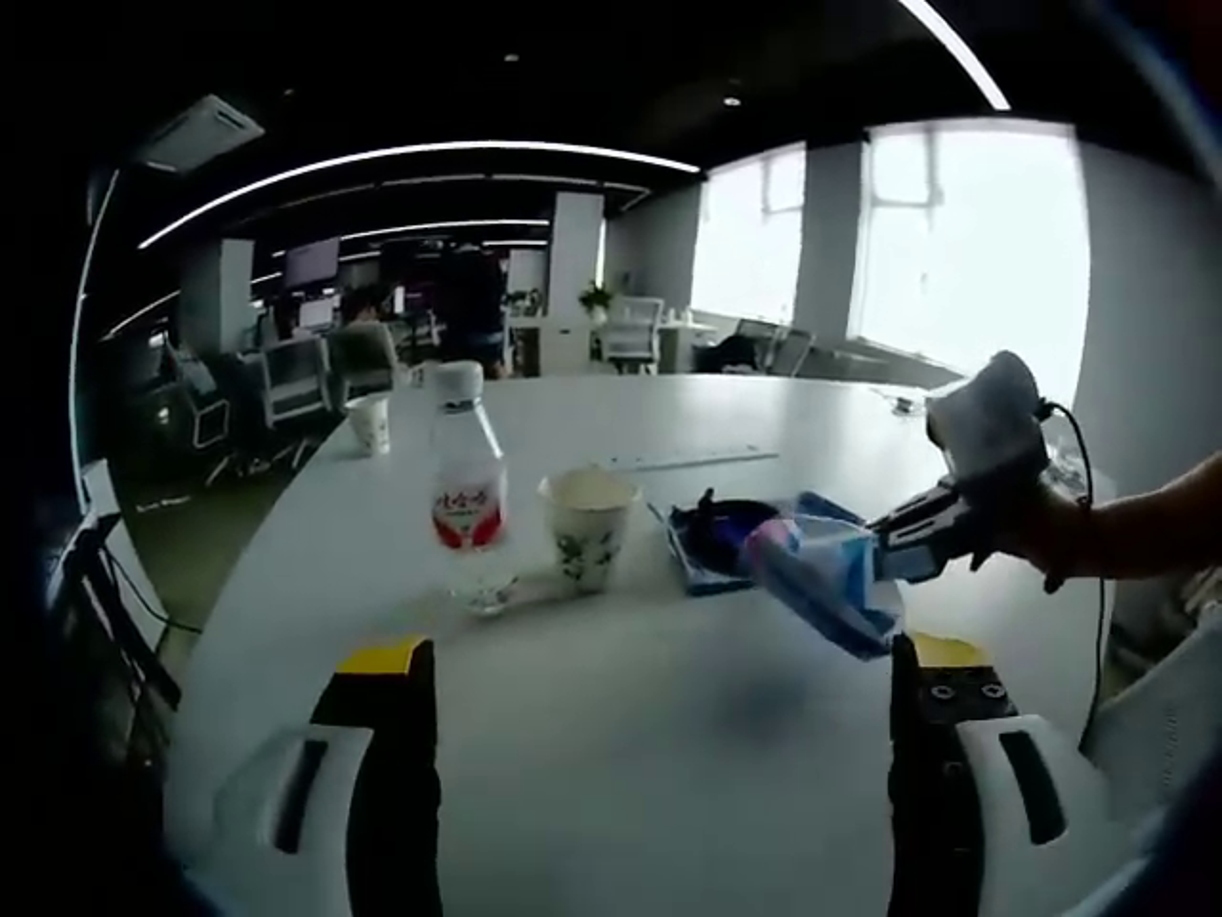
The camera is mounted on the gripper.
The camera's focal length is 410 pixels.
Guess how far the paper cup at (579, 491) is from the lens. The paper cup at (579, 491) sits about 32.1 cm away.
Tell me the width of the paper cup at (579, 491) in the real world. Best guess: 5.7 cm.
